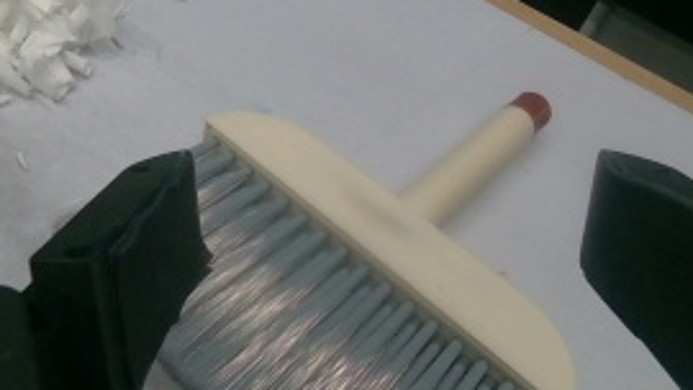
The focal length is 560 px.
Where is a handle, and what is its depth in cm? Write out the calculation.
Pixel: (486, 150)
Edge pixels: (466, 140), (495, 172)
Size in pixels = sqrt((495 - 466)**2 + (172 - 140)**2) = 43 px
Real size ~ 2.1 cm
Distance from the camera = focal length * real size / size in pixels = 560 * 2.1 / 43 = 27.3 cm
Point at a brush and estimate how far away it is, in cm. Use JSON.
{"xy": [363, 352], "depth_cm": 17.5}
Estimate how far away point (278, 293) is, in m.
0.183
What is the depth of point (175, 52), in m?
0.281
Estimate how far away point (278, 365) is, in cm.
16.4
